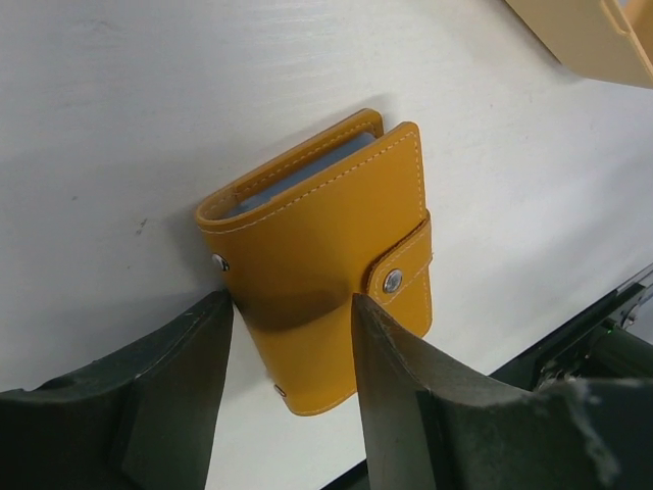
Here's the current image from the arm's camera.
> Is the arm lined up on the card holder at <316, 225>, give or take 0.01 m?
Nope
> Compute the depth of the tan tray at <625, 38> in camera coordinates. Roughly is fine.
0.15 m
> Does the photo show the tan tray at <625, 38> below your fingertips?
Nope
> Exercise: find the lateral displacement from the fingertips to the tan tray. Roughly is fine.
0.11 m to the right
